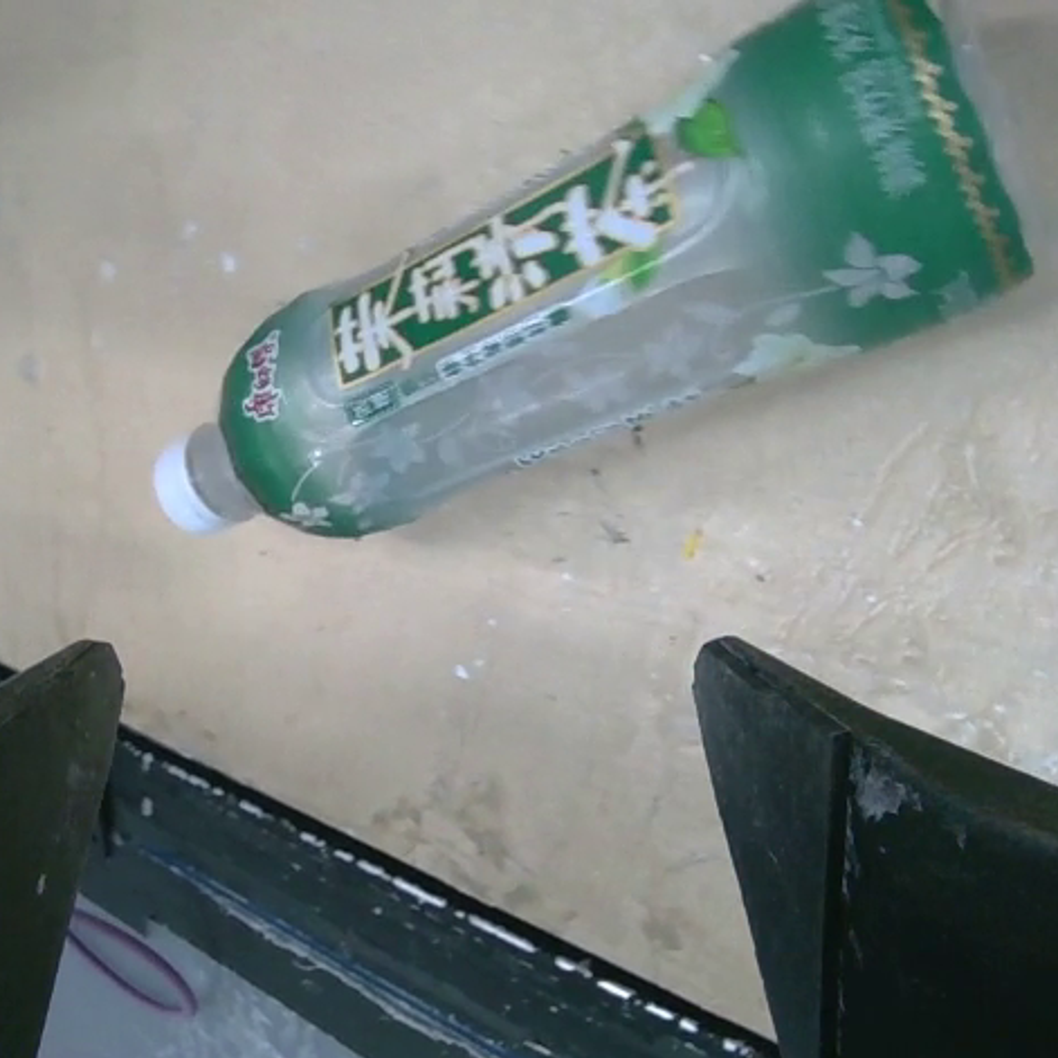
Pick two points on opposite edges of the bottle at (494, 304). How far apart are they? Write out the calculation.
Real size: about 16.9 cm
Opposite edges: (221, 407), (982, 121)
Size in the image = sqrt((982 - 221)^2 + (407 - 121)^2) = 813 px
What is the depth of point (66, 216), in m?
0.389
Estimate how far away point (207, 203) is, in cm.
33.8
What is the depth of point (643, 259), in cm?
17.9
